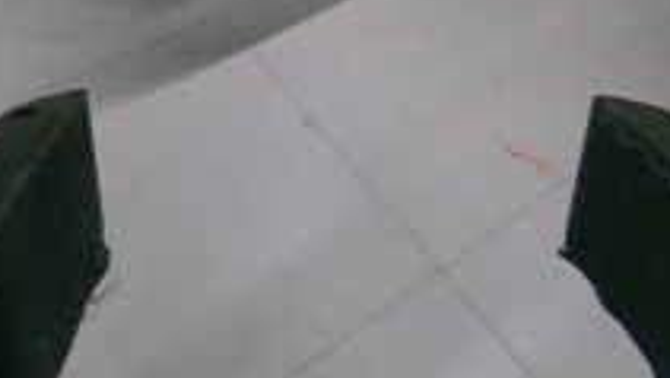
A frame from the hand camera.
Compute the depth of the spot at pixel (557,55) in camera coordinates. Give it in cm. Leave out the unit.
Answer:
20.2
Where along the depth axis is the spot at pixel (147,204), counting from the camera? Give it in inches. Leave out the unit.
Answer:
6.2
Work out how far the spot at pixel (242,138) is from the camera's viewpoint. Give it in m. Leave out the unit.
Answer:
0.171
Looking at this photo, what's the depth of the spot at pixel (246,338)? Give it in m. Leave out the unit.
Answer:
0.145
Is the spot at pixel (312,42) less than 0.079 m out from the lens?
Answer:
no
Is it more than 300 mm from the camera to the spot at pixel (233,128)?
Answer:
no
